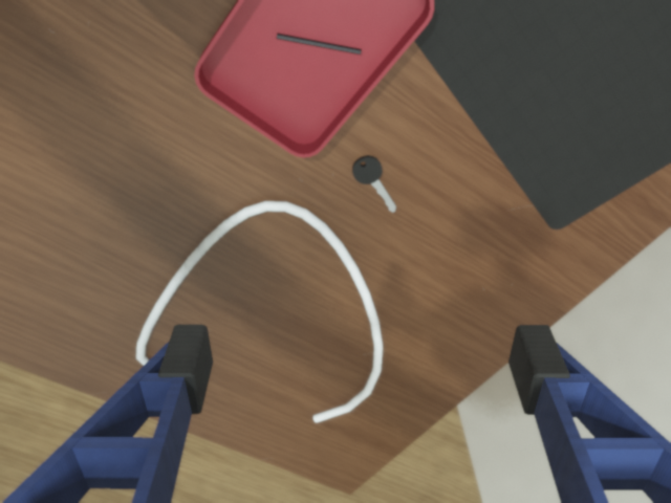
Question: Relative to the TCP, is the spot at pixel column 531, row 72 off to the right? True or false?
Answer: true

Question: my fingertips and the key near column 371, row 176: how far apart (metres)?
Answer: approximately 0.272m

Question: Estimate the straight-line distance from the gripper tips to the tray near column 300, row 74. Measure in metres.
Answer: approximately 0.256m

Question: How far forward until the jaws are level with the driver bit near column 319, row 43 (metres)?
Answer: approximately 0.250m

Question: State the distance between the gripper fingertips and the spot at pixel column 658, row 178. Measure in metres.
Answer: approximately 0.357m

Question: The driver bit near column 319, row 43, left of the hand or right of it?
Answer: left

Question: Check whether the spot at pixel column 261, row 284 lies right of the TCP. True or false?
Answer: false

Question: how far do I still have to push forward to be even with the spot at pixel column 261, row 284
Measure in metres.
Answer: approximately 0.254m

